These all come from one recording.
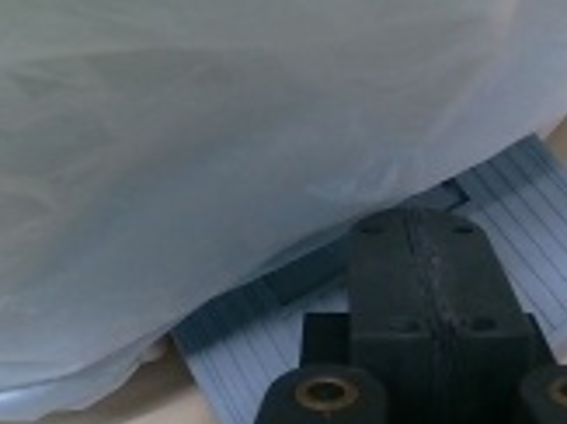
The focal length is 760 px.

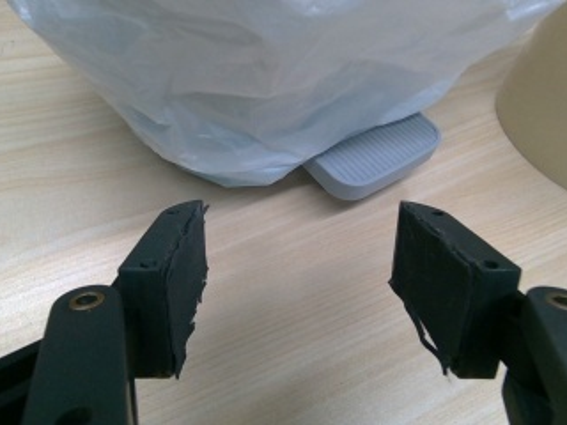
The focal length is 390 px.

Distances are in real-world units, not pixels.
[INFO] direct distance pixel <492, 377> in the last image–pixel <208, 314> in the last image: 10.5 cm
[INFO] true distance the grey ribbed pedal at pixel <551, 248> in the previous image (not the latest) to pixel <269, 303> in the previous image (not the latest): 4.6 cm
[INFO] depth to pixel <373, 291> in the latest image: 16.9 cm
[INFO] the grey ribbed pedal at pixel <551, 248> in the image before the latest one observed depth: 11.7 cm
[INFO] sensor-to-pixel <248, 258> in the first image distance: 10.9 cm
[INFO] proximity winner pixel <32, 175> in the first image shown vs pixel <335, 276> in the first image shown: Pixel <32, 175> in the first image shown
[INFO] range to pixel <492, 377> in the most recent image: 7.8 cm
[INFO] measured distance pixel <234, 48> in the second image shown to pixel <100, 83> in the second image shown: 5.4 cm
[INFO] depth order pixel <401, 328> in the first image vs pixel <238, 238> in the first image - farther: Pixel <238, 238> in the first image
